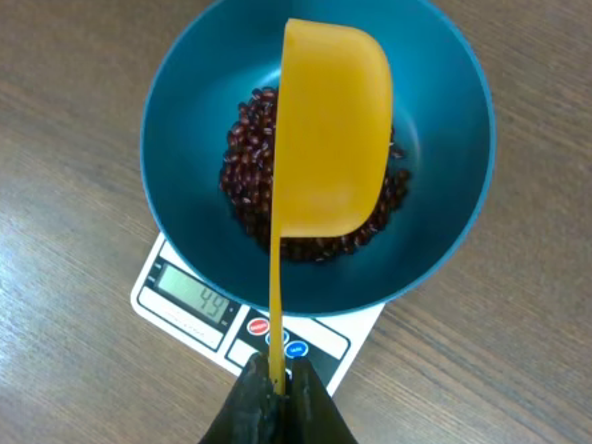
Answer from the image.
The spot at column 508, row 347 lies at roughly 287 mm from the camera.
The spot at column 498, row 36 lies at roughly 300 mm from the camera.
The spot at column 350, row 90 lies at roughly 115 mm from the camera.
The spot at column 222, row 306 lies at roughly 293 mm from the camera.
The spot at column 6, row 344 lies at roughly 327 mm from the camera.
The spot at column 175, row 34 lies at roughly 327 mm from the camera.
